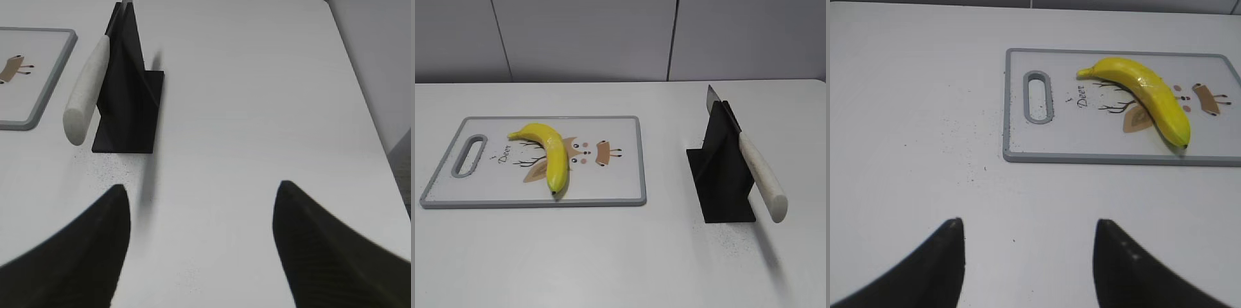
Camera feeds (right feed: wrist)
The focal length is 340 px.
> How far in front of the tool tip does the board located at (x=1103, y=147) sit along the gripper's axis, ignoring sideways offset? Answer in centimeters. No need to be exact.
approximately 30 cm
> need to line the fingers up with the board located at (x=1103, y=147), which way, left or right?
right
